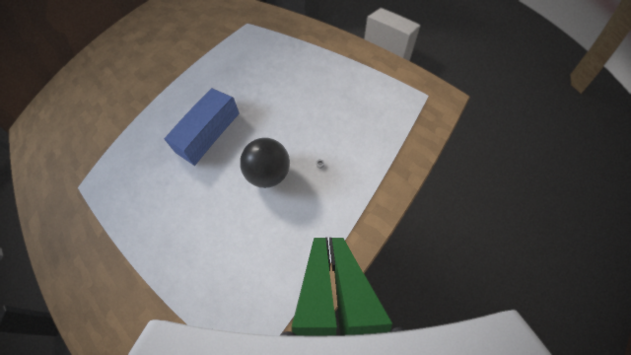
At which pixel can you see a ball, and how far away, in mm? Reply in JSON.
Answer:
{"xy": [264, 163], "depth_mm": 269}

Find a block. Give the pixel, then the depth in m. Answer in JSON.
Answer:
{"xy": [202, 125], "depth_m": 0.311}

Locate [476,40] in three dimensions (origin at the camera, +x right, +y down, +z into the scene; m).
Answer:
(1.412, -1.196, 1.838)

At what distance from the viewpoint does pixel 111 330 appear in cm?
22.9

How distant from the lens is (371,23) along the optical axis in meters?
1.421

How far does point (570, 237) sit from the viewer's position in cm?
107.3

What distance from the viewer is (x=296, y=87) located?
0.387 meters

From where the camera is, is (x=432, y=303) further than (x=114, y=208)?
Yes

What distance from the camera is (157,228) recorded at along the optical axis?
0.290m

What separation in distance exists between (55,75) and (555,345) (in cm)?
238.9

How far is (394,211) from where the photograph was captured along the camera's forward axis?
30.1cm

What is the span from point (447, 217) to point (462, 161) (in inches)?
13.92

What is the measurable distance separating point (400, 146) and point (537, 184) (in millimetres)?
1525

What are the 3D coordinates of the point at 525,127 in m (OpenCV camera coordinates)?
(1.444, -0.342, 1.419)

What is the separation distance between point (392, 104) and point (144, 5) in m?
0.794

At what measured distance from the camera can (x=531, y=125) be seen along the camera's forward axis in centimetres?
143.0

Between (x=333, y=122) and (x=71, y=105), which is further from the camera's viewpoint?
(x=71, y=105)

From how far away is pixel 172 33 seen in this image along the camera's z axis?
484mm

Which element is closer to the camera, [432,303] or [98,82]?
[98,82]
